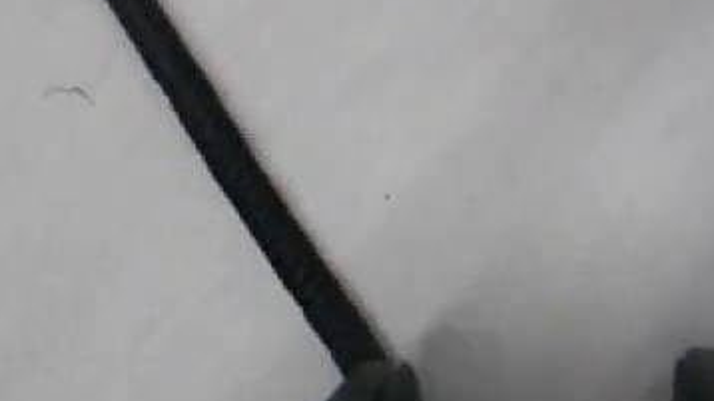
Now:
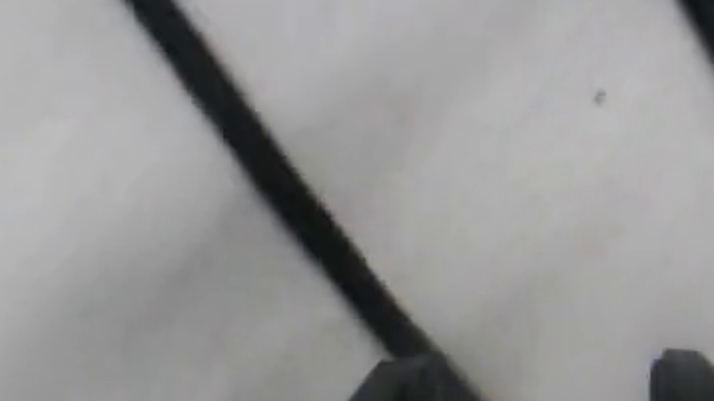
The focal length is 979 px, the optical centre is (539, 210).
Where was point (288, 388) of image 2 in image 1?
out of view
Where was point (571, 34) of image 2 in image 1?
out of view
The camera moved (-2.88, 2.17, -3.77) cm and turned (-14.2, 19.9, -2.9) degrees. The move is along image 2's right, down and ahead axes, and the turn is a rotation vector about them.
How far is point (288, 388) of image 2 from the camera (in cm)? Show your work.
Same point in image 1: out of view, so can't triangulate
Depth ≈ 17.0 cm
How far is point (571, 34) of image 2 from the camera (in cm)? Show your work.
Same point in image 1: out of view, so can't triangulate
Depth ≈ 17.5 cm
